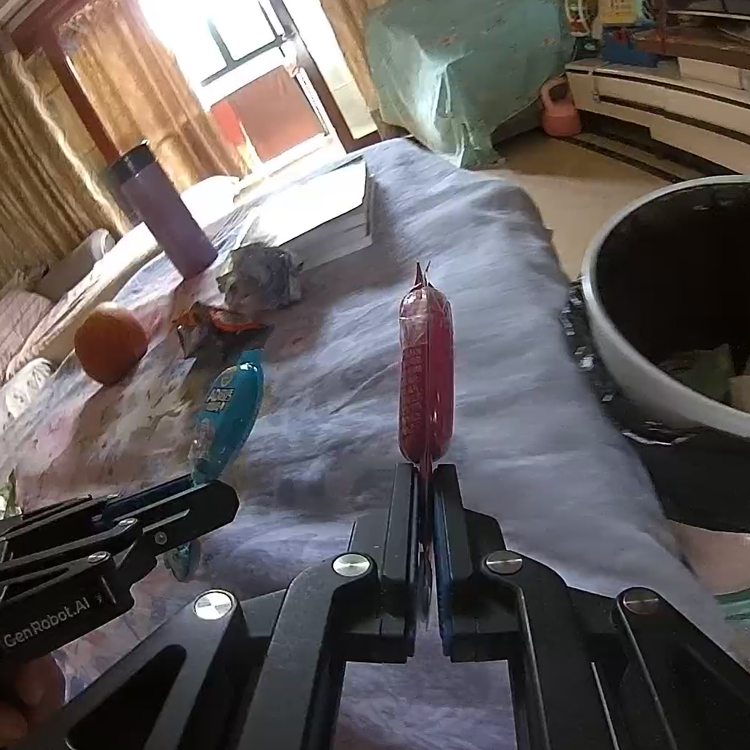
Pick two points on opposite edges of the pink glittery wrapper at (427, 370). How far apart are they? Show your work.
Real size ≈ 1.4 cm
Endpoints: (400, 370), (454, 370)
Size in pixels = 454 - 400 = 54 px
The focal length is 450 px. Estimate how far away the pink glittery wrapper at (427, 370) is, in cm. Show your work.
Depth = focal length · real size / size in pixels = 450 · 1.4 / 54 = 11.7 cm
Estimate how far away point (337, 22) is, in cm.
187.7
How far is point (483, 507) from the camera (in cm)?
16.2
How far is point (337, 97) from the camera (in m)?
2.294
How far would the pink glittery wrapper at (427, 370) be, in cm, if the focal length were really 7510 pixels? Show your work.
Depth = focal length · real size / size in pixels = 7510 · 1.4 / 54 = 194.7 cm
